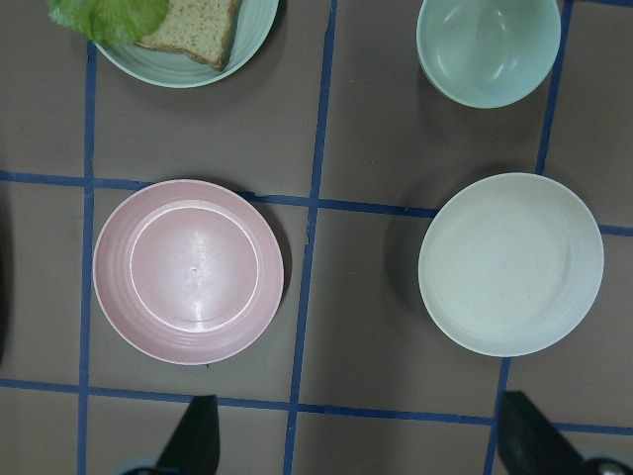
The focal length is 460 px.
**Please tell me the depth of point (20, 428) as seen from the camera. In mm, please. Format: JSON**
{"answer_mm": 539}

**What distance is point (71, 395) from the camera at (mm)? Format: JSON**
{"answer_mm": 534}

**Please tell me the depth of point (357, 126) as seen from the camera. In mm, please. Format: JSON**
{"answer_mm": 494}

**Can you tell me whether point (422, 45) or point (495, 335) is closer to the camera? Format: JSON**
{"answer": "point (422, 45)"}

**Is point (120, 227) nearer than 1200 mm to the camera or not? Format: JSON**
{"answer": true}

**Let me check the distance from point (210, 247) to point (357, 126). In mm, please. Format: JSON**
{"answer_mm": 210}

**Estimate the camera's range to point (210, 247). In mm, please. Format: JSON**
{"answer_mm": 510}

